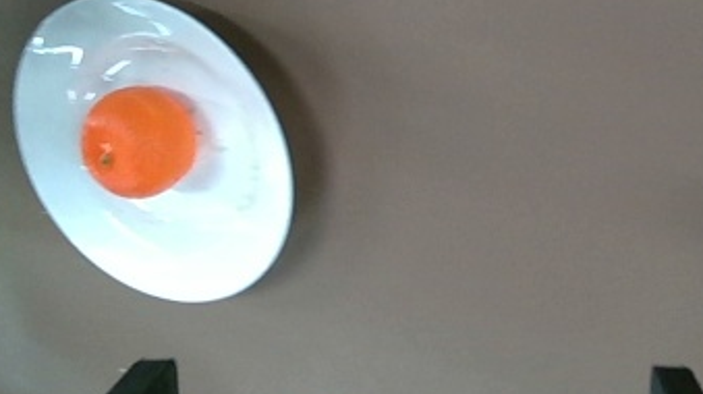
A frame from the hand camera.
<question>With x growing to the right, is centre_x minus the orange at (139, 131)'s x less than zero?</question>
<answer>no</answer>
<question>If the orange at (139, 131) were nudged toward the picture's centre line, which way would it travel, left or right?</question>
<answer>right</answer>
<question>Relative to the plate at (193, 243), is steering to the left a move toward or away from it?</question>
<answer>toward</answer>
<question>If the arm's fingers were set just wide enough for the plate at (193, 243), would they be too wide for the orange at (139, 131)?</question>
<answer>yes</answer>
